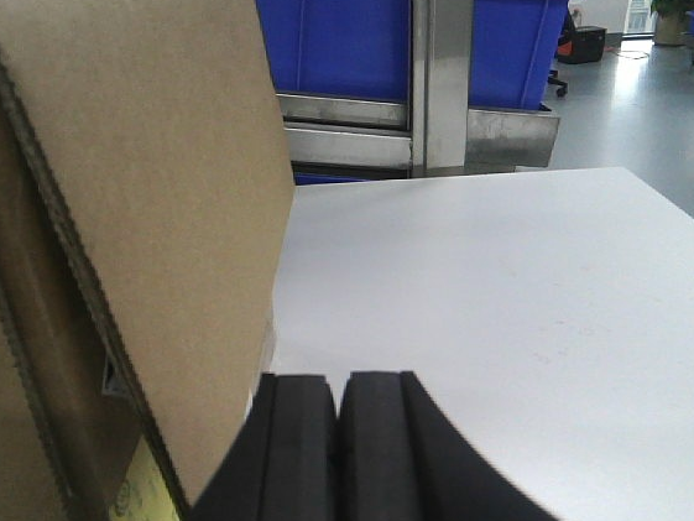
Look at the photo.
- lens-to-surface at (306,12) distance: 0.730 metres
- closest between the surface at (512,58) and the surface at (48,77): The surface at (48,77)
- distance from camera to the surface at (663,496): 0.327 metres
